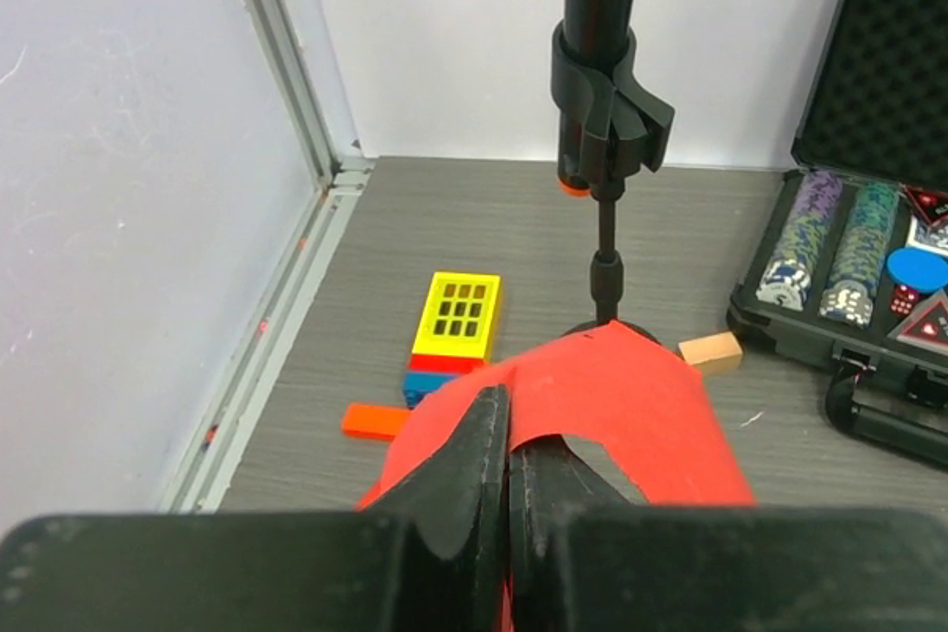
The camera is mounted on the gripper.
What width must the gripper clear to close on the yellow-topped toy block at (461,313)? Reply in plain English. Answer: The real-world width of the yellow-topped toy block at (461,313) is close to 6.8 centimeters.
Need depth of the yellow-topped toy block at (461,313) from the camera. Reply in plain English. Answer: The camera sees the yellow-topped toy block at (461,313) at a depth of 61.9 centimeters.
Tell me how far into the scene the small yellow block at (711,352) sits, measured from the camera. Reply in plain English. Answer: Looking through the camera, the small yellow block at (711,352) is about 58.1 centimeters away.
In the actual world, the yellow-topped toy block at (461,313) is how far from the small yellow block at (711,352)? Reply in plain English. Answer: The straight-line distance between the yellow-topped toy block at (461,313) and the small yellow block at (711,352) is 22.3 centimeters.
